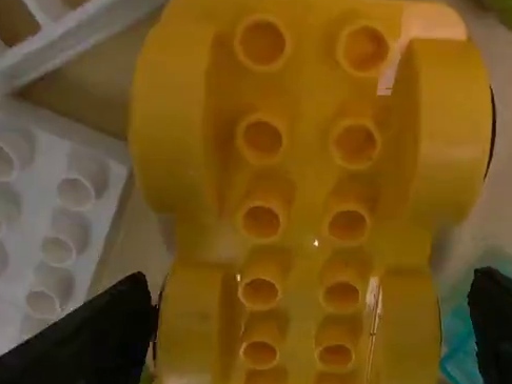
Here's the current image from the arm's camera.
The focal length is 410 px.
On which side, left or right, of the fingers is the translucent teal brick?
right
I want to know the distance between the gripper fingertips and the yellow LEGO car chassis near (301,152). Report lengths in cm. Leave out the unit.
3.9
